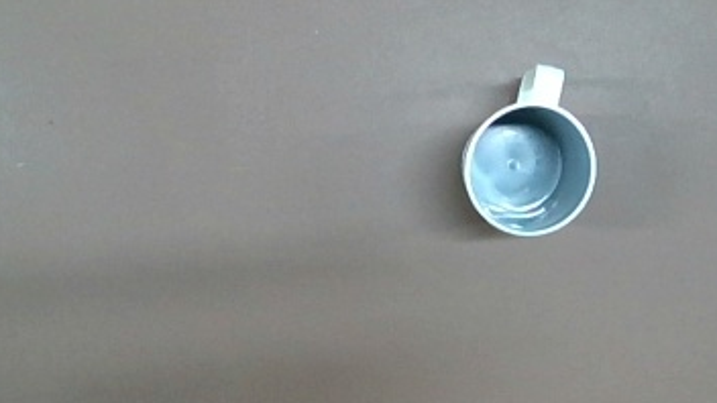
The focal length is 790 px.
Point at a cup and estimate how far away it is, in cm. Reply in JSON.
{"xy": [528, 159], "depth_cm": 57.3}
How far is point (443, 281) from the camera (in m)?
0.600
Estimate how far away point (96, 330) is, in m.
0.606
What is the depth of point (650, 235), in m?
0.594
